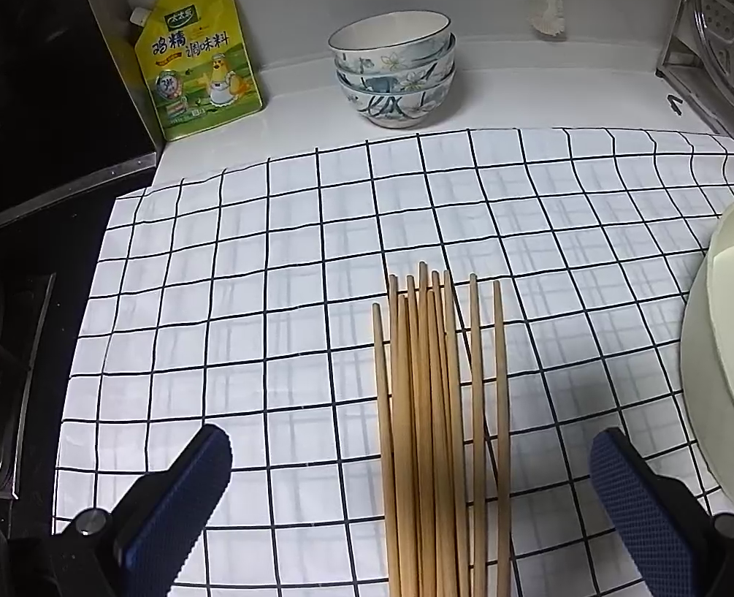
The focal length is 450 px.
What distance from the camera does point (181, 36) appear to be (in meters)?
0.410

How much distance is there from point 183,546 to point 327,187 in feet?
1.137

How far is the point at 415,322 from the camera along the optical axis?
0.313 metres

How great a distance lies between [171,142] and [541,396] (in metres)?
0.484

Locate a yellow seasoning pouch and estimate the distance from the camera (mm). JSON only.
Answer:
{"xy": [196, 58], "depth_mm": 430}

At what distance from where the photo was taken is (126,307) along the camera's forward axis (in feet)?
1.153

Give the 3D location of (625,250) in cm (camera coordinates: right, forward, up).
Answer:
(21.5, 32.8, 4.1)

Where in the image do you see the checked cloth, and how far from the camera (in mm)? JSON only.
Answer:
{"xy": [237, 281], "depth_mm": 354}

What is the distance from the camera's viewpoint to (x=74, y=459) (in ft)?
0.907

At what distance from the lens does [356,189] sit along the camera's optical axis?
1.270 feet

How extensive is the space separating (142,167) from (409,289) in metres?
0.358

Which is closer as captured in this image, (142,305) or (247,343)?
(247,343)

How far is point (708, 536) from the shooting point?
0.054m

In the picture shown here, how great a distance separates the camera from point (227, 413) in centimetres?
29.5

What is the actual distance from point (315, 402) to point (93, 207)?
14.59 inches

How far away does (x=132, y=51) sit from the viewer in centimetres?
39.6

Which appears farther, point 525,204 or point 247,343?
point 525,204

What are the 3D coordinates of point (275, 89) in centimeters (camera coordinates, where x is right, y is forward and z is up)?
(-11.5, 49.5, 25.3)

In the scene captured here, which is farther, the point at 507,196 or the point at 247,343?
the point at 507,196
